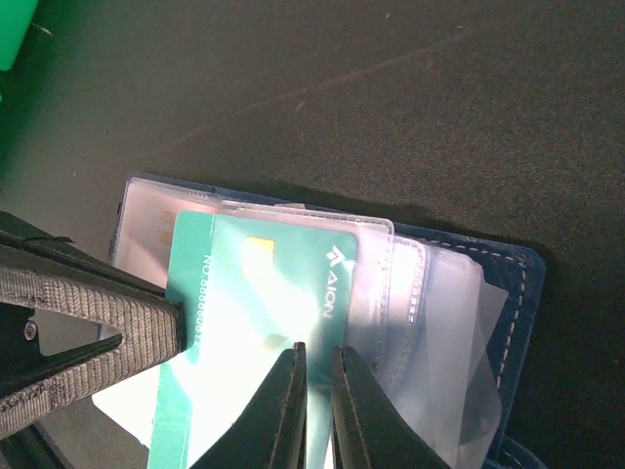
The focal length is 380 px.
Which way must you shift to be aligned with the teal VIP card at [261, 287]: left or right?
Left.
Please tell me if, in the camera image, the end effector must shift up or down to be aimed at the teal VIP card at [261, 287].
Up.
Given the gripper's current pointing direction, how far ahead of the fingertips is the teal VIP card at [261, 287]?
About 1.5 cm.
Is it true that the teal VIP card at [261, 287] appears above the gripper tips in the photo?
Yes.
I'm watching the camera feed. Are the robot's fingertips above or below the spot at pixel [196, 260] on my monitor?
Below.
